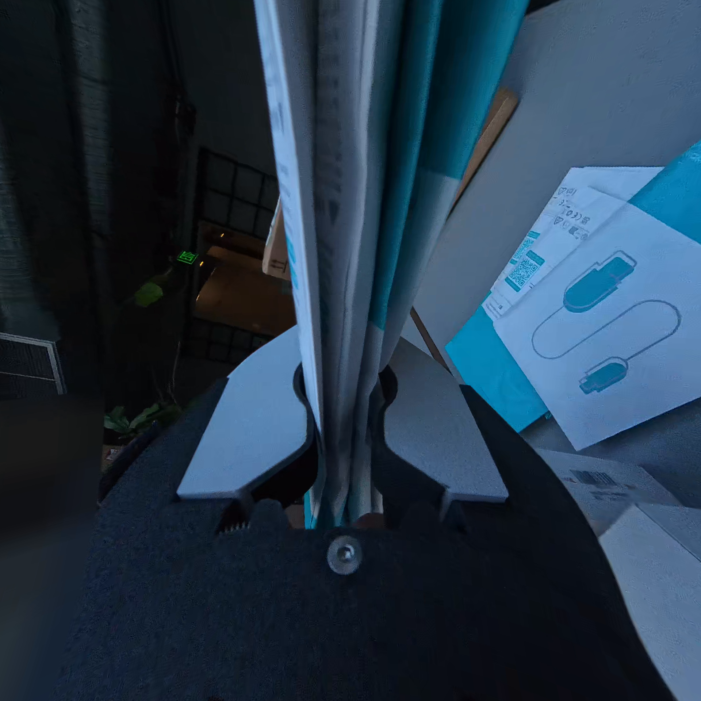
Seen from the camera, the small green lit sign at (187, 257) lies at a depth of 4723 millimetres.
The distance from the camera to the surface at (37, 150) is 1638 millimetres.
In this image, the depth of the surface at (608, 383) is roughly 289 millimetres.
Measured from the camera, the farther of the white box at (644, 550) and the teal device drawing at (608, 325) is the teal device drawing.
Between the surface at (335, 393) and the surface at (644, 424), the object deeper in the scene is the surface at (644, 424).
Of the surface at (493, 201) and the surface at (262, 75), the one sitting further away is the surface at (262, 75).
